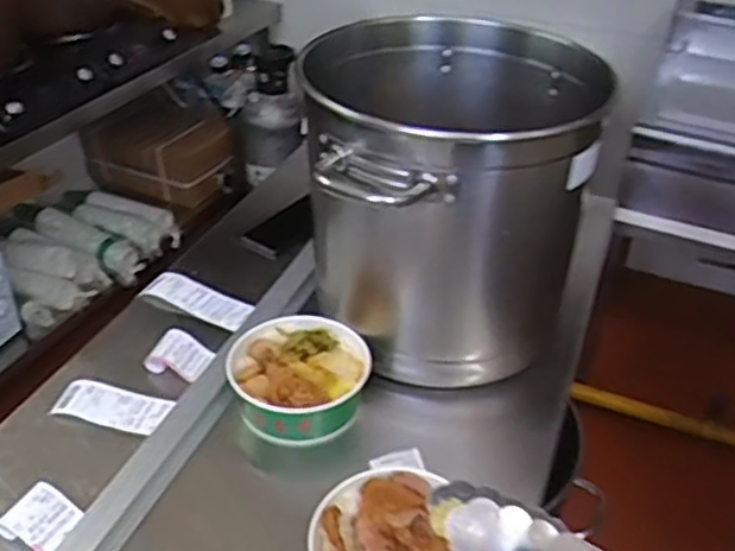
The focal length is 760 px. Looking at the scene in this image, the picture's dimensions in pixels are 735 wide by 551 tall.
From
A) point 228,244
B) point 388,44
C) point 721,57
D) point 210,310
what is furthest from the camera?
point 721,57

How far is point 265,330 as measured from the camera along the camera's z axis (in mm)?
947

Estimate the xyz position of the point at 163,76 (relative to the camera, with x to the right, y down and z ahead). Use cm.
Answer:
(-62.4, -60.8, 233.9)

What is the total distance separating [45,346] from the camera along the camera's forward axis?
1.96 m

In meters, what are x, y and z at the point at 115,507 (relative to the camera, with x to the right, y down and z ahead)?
(-0.255, 0.235, 0.782)

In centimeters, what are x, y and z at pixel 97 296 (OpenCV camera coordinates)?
(-71.7, 5.5, 204.9)

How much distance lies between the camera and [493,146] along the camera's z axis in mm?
794

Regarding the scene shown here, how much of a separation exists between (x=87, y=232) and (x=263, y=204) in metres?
1.21

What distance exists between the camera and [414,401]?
3.150 feet

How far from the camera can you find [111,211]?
2.25 m

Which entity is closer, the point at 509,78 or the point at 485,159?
the point at 485,159

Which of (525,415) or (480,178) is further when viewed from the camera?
(525,415)

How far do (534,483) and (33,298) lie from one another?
4.769 ft

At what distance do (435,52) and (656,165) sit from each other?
90.9cm

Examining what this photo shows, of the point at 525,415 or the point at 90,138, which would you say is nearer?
the point at 525,415

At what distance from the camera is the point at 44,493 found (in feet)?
2.53

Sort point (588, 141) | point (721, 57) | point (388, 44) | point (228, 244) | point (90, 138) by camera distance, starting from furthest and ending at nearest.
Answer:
1. point (90, 138)
2. point (721, 57)
3. point (228, 244)
4. point (388, 44)
5. point (588, 141)

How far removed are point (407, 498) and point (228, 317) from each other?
409mm

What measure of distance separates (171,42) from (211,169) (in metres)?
0.52

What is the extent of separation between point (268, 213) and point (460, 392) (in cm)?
40.3

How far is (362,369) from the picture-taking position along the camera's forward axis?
0.90 metres

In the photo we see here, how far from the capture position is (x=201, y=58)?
7.905 ft

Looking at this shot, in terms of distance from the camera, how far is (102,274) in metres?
2.07
